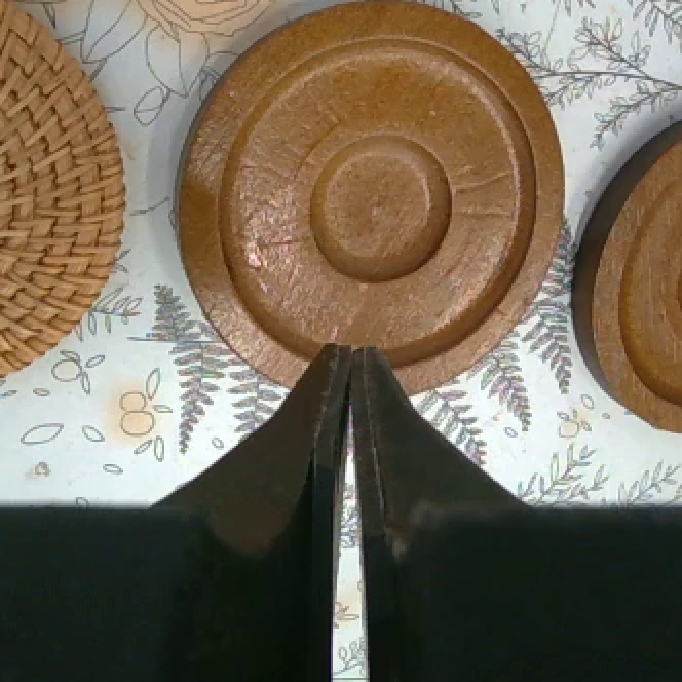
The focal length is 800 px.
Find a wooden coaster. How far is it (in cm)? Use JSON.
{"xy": [372, 187], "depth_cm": 21.8}
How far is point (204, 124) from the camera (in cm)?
19.4
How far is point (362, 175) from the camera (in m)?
0.22
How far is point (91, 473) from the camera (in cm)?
21.7
